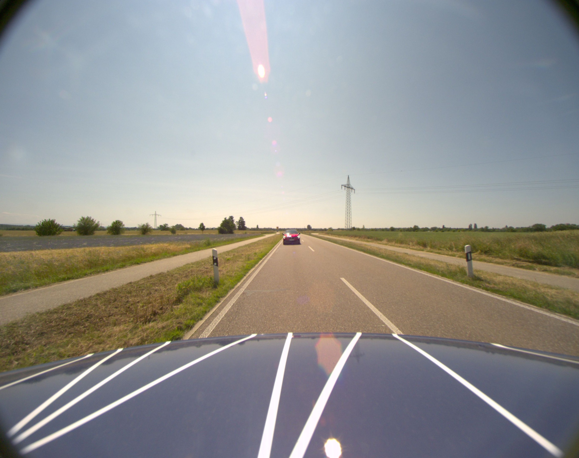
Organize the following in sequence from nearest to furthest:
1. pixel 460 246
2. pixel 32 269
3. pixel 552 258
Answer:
pixel 32 269 < pixel 552 258 < pixel 460 246

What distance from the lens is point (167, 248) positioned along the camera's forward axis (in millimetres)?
15607

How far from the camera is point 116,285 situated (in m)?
6.87

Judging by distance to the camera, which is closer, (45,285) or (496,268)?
(45,285)

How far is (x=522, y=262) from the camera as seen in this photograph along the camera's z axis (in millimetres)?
9937

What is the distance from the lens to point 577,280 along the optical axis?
23.7 ft

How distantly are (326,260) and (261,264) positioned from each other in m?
3.34

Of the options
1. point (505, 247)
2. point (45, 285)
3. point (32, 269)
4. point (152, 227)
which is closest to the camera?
point (45, 285)

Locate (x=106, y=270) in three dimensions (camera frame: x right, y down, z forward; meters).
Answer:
(-8.06, 1.71, 8.89)

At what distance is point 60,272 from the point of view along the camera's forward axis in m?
7.87

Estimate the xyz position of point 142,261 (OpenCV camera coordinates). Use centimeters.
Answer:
(-813, 168, 1117)

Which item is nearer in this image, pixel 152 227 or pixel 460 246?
pixel 460 246

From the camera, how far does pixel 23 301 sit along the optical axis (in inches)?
216

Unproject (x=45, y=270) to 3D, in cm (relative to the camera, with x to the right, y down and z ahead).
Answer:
(-917, 147, 760)

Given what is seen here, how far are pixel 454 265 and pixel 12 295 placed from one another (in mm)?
17003

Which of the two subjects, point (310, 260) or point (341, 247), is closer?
point (310, 260)

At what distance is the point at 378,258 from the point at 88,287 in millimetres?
12203

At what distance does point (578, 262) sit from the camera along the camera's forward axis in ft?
26.5

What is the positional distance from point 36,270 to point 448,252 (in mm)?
21774

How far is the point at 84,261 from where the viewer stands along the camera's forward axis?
31.1ft

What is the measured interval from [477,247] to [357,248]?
23.7 feet

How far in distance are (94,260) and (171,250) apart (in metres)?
5.33

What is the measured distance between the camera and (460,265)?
33.7 feet
